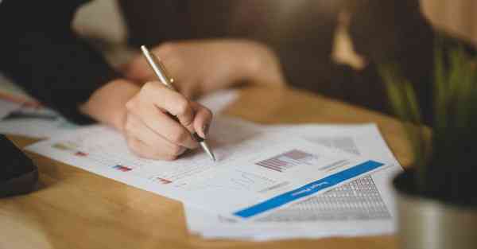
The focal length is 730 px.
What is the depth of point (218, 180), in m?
0.63
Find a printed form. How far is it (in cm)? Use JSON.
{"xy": [215, 182], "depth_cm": 62.3}
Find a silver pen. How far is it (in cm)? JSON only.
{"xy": [168, 83], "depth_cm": 67.9}
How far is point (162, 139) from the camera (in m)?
0.67
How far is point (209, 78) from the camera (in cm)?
93.6
